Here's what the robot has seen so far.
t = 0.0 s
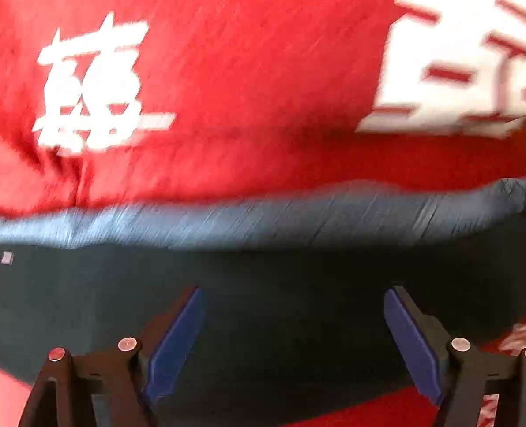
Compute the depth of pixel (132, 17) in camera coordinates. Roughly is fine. 16 cm
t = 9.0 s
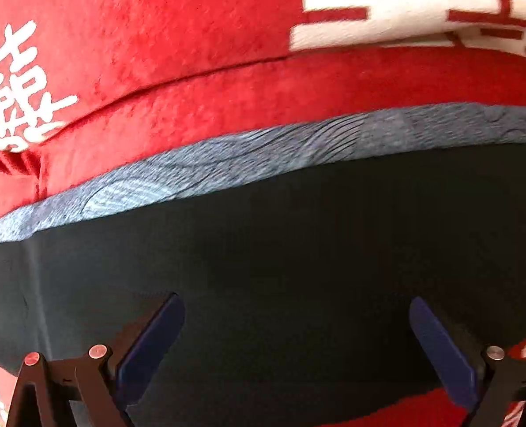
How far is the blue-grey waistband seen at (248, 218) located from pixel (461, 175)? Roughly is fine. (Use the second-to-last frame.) 25 cm
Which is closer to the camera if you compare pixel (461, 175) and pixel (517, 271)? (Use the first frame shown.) Pixel (517, 271)
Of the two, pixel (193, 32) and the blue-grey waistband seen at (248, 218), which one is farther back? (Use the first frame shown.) The blue-grey waistband seen at (248, 218)
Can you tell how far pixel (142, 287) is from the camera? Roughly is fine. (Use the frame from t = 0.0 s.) 22 cm
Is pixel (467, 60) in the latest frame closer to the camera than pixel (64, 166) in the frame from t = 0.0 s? Yes
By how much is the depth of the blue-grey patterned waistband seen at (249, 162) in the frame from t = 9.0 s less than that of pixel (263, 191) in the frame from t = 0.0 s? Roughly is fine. 8 cm
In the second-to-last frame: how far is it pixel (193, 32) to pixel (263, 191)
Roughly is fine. 15 cm
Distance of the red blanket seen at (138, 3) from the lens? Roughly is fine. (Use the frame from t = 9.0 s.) 13 cm
